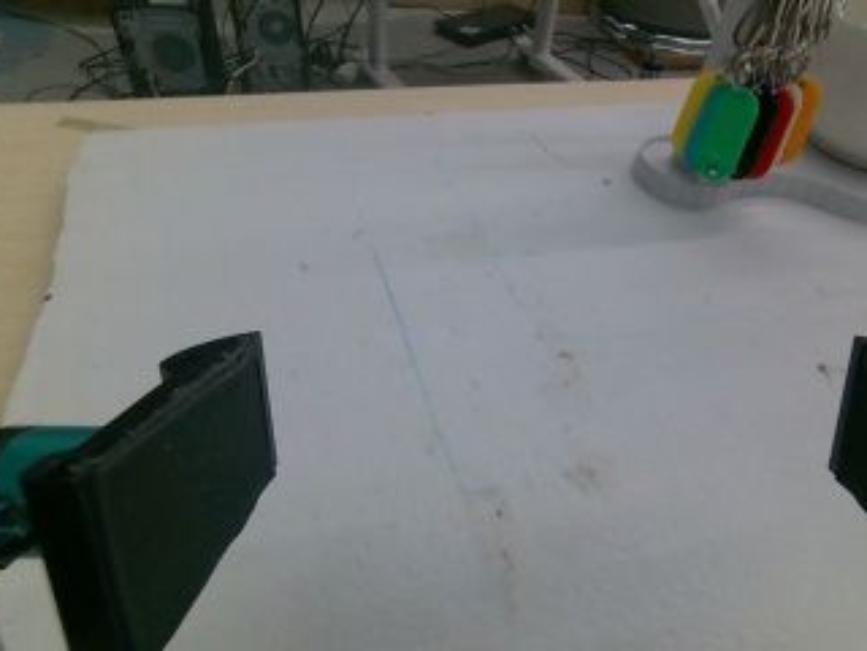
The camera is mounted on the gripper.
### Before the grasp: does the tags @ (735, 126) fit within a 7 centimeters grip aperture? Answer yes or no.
yes

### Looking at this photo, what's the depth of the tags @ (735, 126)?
0.288 meters

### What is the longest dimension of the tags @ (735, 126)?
0.066 meters

